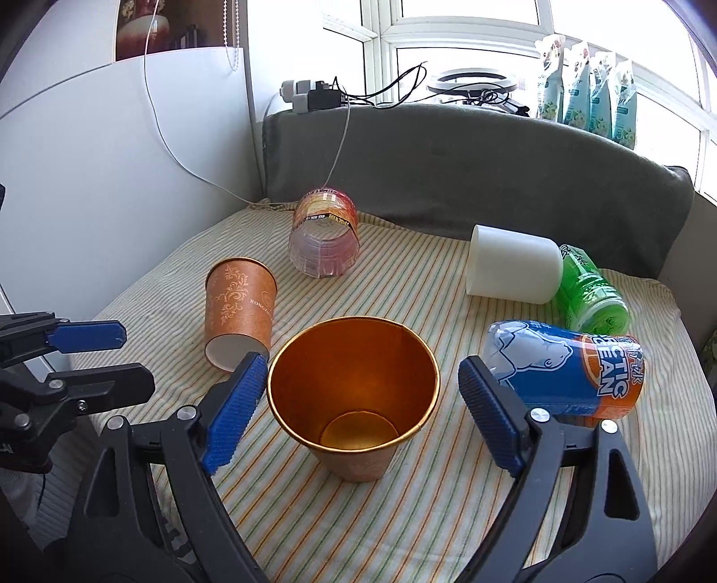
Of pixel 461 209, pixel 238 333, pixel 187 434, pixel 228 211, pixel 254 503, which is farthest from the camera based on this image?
pixel 228 211

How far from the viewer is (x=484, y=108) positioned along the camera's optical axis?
12.98 inches

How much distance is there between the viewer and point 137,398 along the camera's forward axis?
3.24 inches

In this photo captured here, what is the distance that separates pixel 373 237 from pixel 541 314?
24.9 centimetres

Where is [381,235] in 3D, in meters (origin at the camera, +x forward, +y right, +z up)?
(0.400, 0.030, 0.071)

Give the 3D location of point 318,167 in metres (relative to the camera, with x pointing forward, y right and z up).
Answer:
(0.480, -0.079, 0.216)

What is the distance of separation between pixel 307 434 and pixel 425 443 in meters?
0.08

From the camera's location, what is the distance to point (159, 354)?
22.0cm

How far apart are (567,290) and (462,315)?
112 mm

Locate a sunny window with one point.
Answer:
[453,40]

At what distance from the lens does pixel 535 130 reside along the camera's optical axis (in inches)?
11.45

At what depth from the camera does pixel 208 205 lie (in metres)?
0.49

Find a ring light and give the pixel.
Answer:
(466, 88)

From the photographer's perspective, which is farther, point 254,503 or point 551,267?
point 551,267

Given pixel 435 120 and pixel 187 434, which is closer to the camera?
pixel 187 434

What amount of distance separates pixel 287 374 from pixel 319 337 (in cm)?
2.5

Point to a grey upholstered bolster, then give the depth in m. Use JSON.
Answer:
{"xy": [471, 157], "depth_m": 0.355}

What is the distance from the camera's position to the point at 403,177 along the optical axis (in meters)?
0.42

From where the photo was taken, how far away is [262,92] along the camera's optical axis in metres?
0.50

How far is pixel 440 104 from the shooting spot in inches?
13.44
